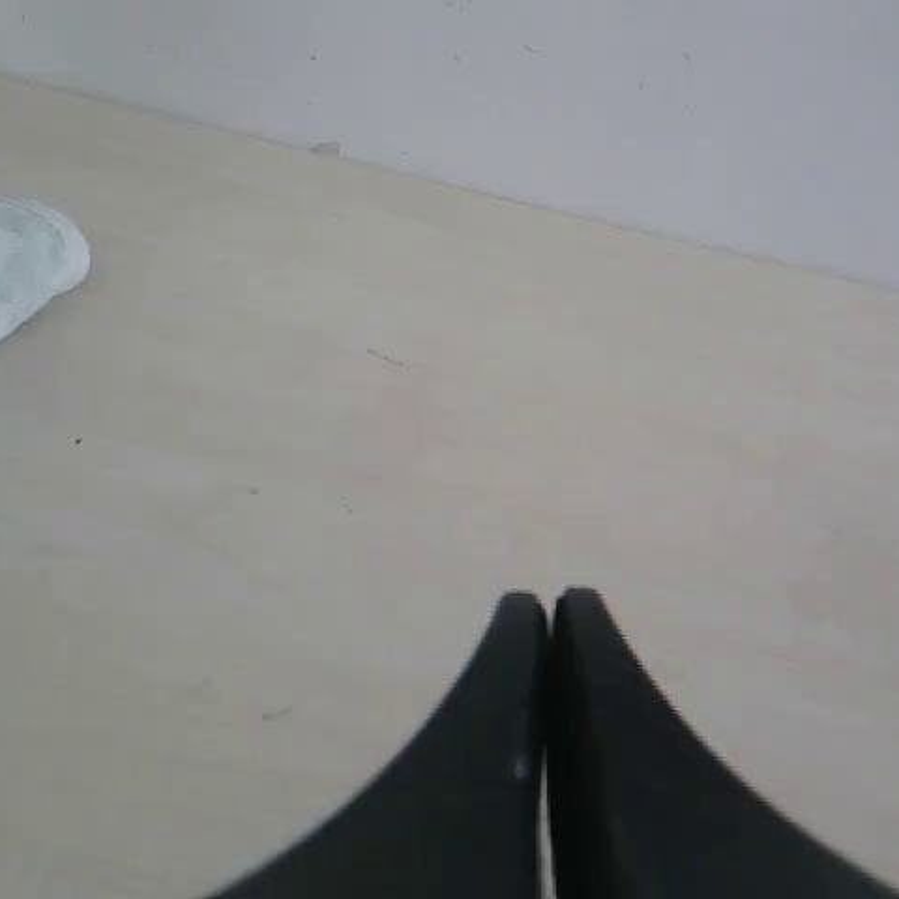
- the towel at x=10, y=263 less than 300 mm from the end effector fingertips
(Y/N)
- N
